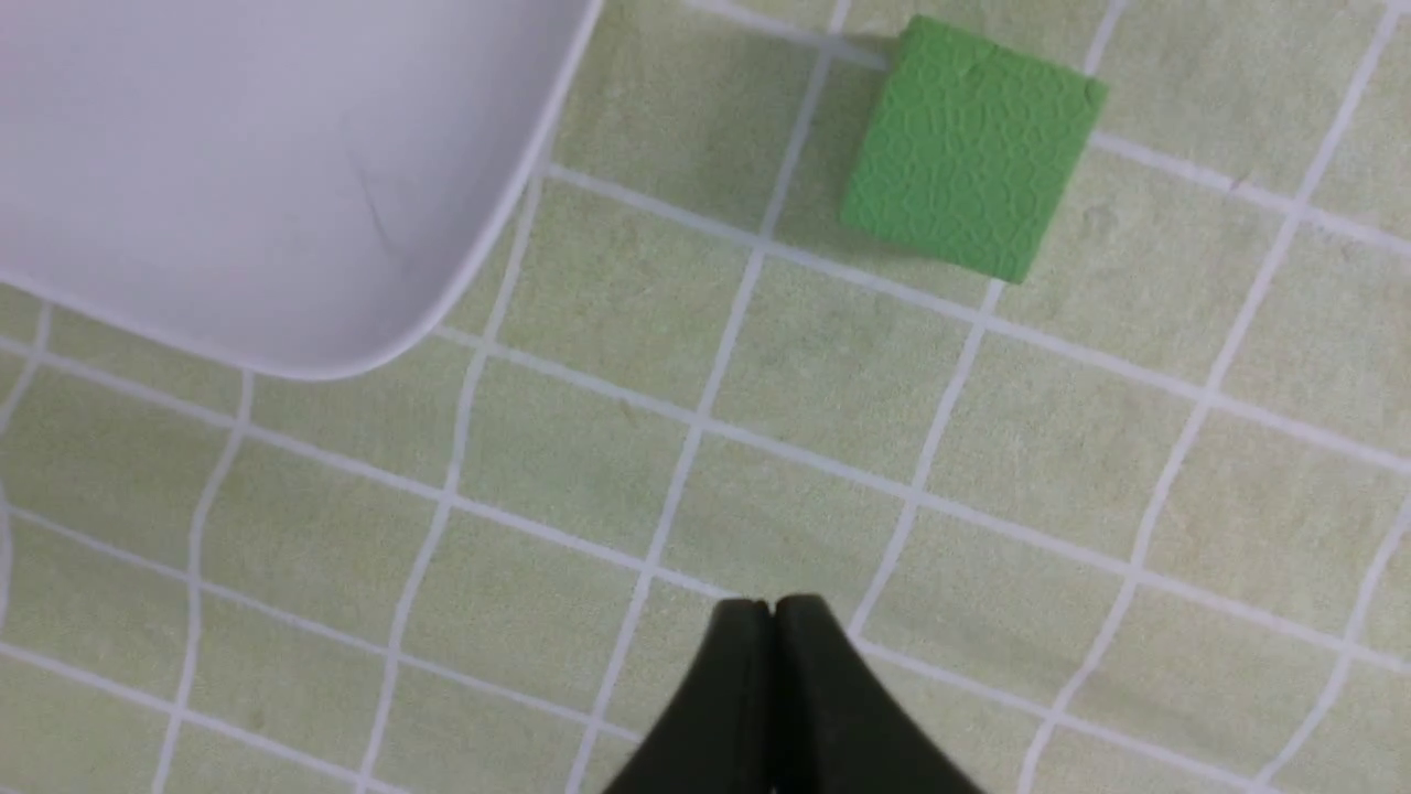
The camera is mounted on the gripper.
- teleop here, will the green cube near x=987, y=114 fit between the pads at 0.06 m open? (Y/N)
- Y
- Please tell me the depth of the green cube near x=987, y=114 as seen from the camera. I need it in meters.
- It's 0.16 m away.
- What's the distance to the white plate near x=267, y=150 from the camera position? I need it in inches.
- Depth: 8 in.
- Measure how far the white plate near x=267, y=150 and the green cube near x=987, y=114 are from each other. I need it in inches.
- The distance is about 6 in.
